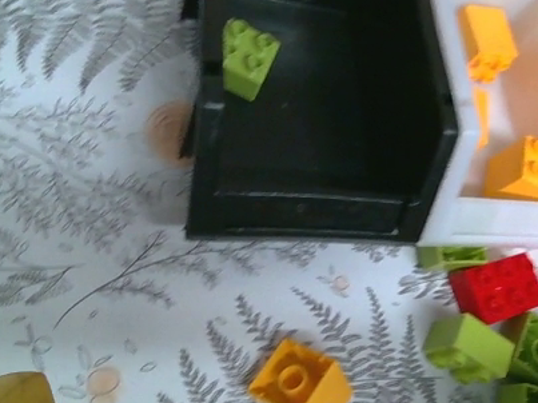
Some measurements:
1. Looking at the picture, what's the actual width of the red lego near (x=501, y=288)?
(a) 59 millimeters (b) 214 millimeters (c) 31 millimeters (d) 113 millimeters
(c) 31 millimeters
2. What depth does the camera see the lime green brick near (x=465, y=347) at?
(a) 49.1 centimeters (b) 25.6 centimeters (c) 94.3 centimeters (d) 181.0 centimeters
(b) 25.6 centimeters
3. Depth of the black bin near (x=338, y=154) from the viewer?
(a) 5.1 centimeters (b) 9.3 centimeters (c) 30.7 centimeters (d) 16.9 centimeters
(c) 30.7 centimeters
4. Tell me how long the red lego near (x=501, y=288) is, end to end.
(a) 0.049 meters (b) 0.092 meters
(a) 0.049 meters
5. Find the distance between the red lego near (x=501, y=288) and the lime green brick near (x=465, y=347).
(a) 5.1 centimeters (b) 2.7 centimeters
(a) 5.1 centimeters
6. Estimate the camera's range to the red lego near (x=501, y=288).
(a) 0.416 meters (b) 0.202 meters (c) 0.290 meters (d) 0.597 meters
(c) 0.290 meters
